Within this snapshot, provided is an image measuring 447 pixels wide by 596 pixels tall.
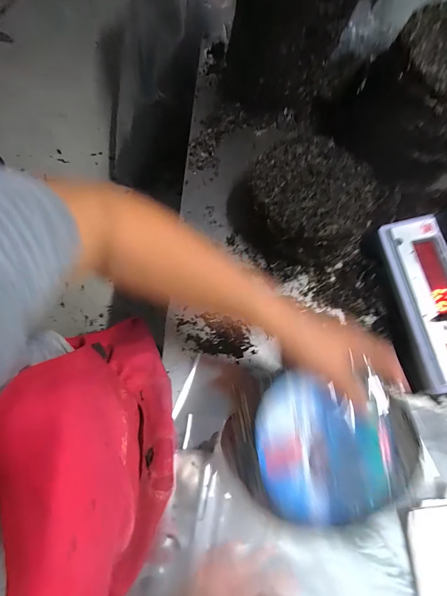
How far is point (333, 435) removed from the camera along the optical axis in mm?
340

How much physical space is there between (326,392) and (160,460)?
233 mm

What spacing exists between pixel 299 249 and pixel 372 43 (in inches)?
32.20

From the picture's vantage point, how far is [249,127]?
2.239 feet

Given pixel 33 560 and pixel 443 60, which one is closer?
pixel 33 560

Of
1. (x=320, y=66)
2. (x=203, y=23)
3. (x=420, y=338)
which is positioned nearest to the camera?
(x=420, y=338)

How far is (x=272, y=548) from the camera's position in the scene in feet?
1.602

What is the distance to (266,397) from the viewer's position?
343 mm

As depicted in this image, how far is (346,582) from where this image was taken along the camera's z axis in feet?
1.414

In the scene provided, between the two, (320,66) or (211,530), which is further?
(320,66)

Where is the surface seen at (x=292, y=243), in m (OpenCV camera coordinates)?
(0.111, -0.088, 0.498)

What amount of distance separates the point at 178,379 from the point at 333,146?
487mm

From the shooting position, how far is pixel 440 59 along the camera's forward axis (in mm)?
496

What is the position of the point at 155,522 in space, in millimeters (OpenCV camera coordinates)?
(-83, 271, 374)

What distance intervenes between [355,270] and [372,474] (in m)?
0.340

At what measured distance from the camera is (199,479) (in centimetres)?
42.8

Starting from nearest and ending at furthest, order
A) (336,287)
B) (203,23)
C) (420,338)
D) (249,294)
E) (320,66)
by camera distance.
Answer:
(249,294) < (420,338) < (336,287) < (320,66) < (203,23)

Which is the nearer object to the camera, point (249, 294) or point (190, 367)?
point (249, 294)

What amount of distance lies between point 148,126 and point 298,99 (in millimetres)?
654

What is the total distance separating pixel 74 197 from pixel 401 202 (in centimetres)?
60.0

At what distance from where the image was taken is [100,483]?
0.234 metres

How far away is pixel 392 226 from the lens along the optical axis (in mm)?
540

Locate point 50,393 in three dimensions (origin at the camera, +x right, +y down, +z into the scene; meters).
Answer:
(-0.119, 0.065, 0.211)
